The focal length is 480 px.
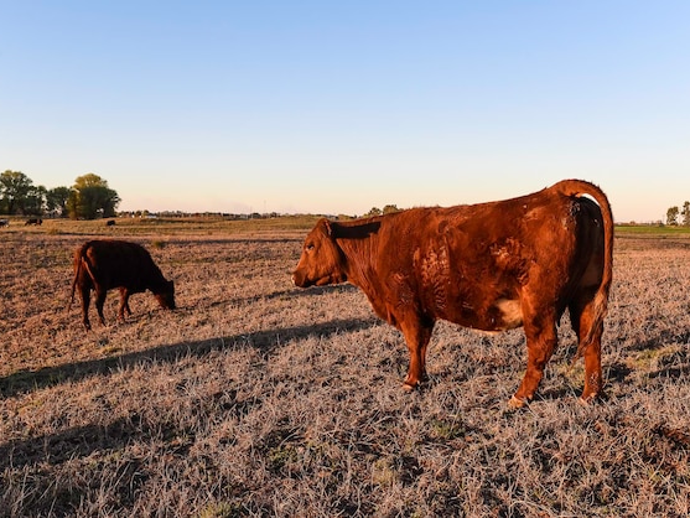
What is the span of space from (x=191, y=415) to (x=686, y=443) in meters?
4.12

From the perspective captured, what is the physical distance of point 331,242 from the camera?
21.0ft

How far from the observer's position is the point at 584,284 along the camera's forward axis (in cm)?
463

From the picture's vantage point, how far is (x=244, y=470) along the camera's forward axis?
11.3 ft

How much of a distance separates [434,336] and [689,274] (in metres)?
10.2

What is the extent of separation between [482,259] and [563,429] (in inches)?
63.8

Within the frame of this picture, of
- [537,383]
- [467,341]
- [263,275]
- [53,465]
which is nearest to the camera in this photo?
[53,465]

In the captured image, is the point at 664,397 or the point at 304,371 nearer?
the point at 664,397

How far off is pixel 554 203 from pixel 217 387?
13.4 ft

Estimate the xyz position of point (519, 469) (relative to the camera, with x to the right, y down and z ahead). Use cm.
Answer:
(119, 143, 330)

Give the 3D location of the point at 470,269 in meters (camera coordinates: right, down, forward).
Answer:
(1.23, 0.11, 4.75)

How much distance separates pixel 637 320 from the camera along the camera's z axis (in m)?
7.72

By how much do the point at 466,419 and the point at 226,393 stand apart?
2.57 m

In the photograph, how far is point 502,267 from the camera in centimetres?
456

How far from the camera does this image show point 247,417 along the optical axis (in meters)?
4.38

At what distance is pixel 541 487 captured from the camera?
3116mm

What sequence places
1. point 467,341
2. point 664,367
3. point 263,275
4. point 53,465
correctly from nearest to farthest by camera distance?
1. point 53,465
2. point 664,367
3. point 467,341
4. point 263,275

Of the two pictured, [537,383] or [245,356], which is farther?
[245,356]

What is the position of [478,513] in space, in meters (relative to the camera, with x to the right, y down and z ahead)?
(0.79, 1.52, 2.87)

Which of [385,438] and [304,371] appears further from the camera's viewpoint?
[304,371]

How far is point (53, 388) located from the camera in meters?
7.08

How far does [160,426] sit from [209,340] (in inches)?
205

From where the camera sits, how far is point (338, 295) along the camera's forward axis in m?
14.4
